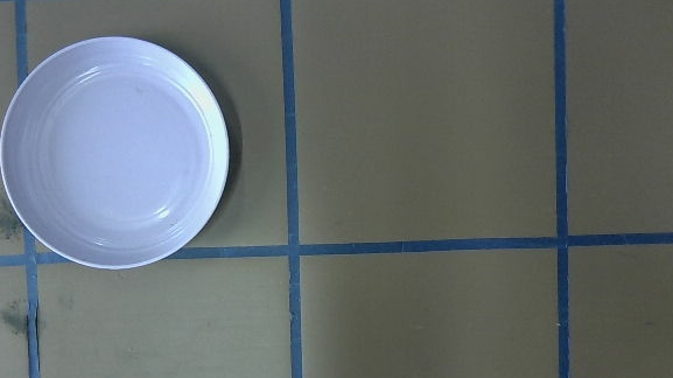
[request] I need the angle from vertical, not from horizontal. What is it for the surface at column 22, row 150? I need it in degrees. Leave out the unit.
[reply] 53
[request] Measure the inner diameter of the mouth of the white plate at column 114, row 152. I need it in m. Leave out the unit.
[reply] 0.187
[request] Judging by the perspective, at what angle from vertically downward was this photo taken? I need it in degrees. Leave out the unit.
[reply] 2
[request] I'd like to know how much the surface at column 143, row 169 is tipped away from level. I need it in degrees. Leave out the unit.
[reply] 1
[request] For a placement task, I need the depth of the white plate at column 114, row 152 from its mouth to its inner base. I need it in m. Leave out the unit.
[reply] 0.023
